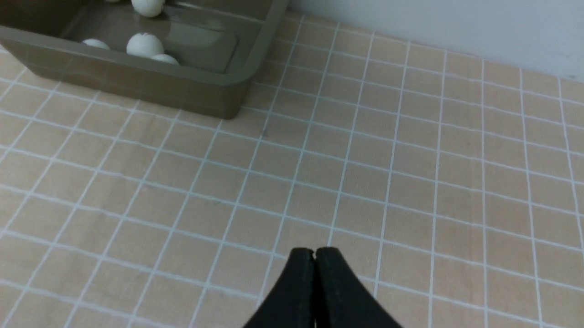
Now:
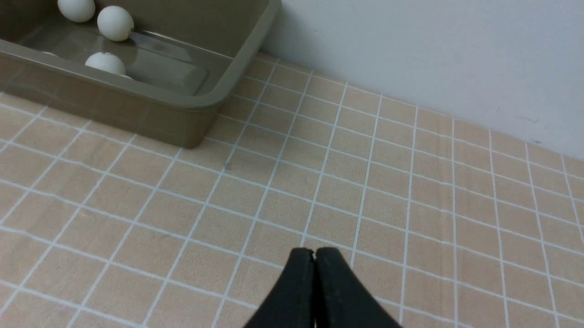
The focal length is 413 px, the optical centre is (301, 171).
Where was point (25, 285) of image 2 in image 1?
[107, 255]
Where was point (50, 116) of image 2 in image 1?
[102, 100]
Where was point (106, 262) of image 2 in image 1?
[169, 230]
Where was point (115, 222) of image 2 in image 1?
[172, 193]
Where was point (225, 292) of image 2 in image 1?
[272, 249]
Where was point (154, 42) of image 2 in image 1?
[185, 13]
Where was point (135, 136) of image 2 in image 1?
[180, 112]
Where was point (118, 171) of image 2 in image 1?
[170, 146]
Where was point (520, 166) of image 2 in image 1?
[553, 105]
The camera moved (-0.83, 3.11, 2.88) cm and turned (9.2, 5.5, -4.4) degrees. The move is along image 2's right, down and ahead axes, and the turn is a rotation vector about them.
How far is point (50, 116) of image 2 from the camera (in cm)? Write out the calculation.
In image 1: (102, 100)
Lens distortion: small
With the camera's turn undone = (102, 100) rotated by (-9.2, -5.5, 4.4) degrees = (59, 148)
Shift in y = 148 - 116 = 32 px
Pixels from centre = 148 - 171 = -23 px
Depth = (focal length × move down - pixels from centre × move ahead) / shift = (413 × 3.11 - (-23) × 2.88) / 32 = (1284.43 - (-66.24)) / 32 = 1350.67 / 32 = 42.2 cm
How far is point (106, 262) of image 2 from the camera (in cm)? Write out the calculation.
In image 1: (169, 230)
Lens distortion: small
With the camera's turn undone = (169, 230) rotated by (-9.2, -5.5, 4.4) degrees = (111, 291)
Shift in y = 291 - 262 = 29 px
Pixels from centre = 291 - 171 = 120 px
Depth = (focal length × move down - pixels from centre × move ahead) / shift = (413 × 3.11 - 120 × 2.88) / 29 = (1284.43 - 345.6) / 29 = 938.83 / 29 = 32.4 cm
